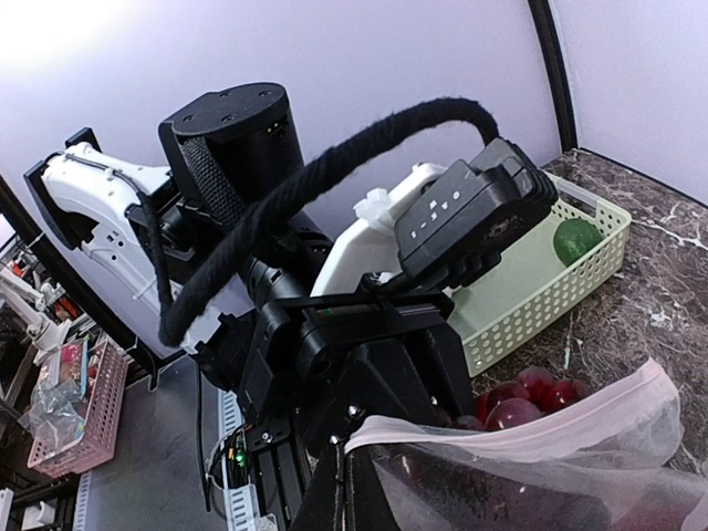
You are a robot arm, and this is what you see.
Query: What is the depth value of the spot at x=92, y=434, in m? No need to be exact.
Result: Close to 0.52m.
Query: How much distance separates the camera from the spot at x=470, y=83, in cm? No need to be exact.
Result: Its depth is about 61cm.
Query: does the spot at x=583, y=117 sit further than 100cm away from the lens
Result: Nope.
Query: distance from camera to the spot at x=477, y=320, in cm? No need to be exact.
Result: I'd say 48cm.
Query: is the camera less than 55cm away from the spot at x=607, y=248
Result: Yep.
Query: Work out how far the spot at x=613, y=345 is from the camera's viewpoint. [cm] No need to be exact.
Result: Around 36cm.
